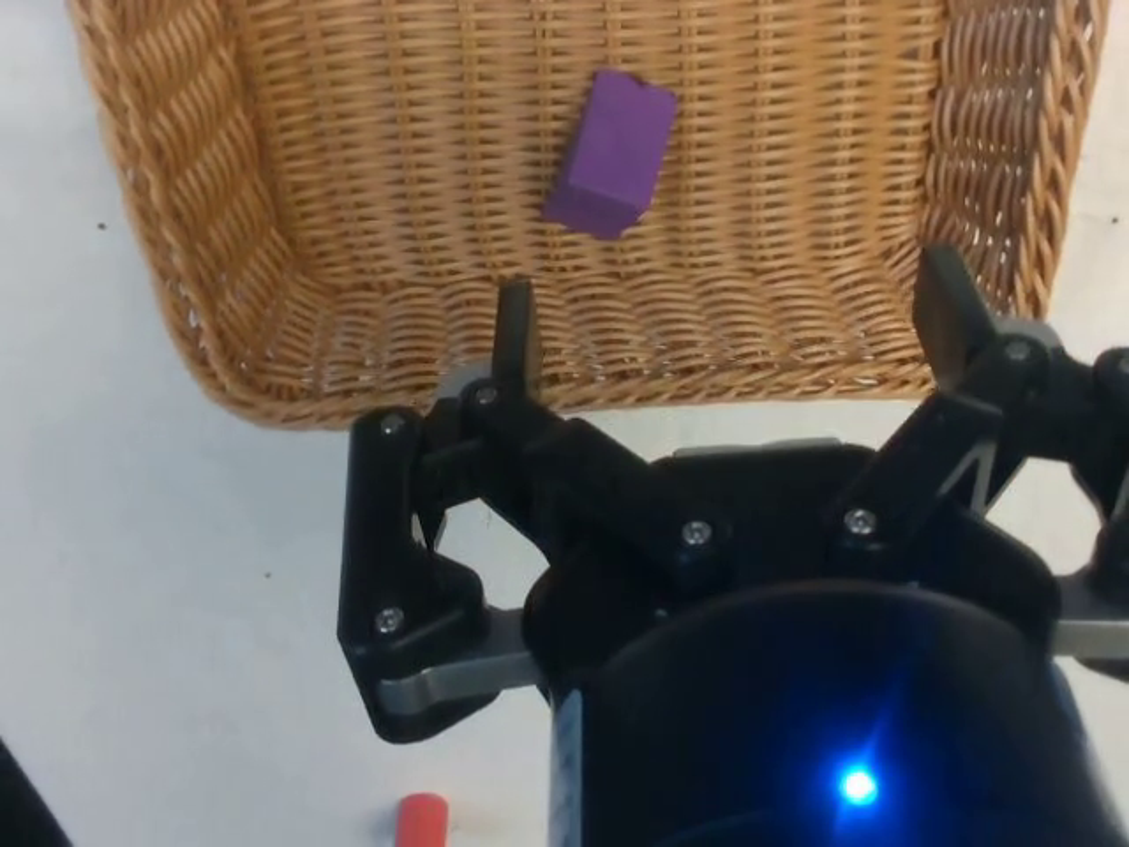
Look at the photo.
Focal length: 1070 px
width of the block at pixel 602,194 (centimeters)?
3.1
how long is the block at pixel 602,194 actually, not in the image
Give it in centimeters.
5.5
